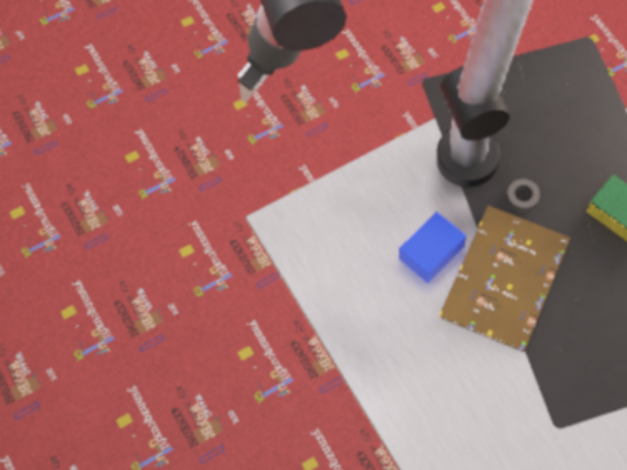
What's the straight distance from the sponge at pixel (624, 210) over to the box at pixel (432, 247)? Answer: 0.32 metres
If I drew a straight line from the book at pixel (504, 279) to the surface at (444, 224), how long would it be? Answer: 0.13 metres
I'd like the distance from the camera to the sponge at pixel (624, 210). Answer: 1.64 metres
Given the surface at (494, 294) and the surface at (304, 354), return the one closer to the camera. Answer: the surface at (494, 294)
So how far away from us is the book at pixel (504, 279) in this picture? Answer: 1.64 metres
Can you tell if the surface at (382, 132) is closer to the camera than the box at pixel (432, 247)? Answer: nope
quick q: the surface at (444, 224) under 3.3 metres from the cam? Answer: yep
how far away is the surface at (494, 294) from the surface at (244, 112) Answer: 1.43 metres
